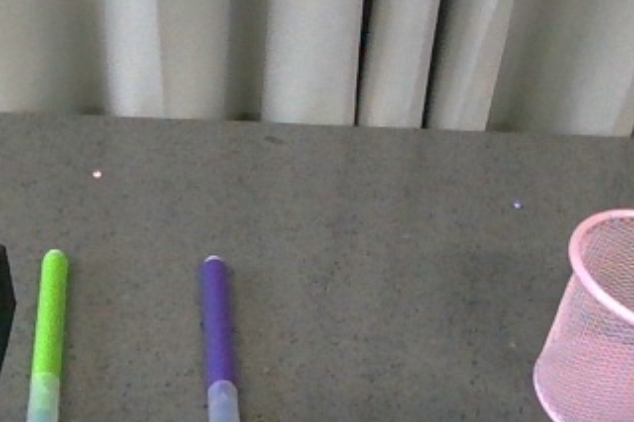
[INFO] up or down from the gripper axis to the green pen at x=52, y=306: Down.
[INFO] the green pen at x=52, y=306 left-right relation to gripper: Left.
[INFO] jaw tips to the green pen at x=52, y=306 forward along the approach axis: 265 millimetres.
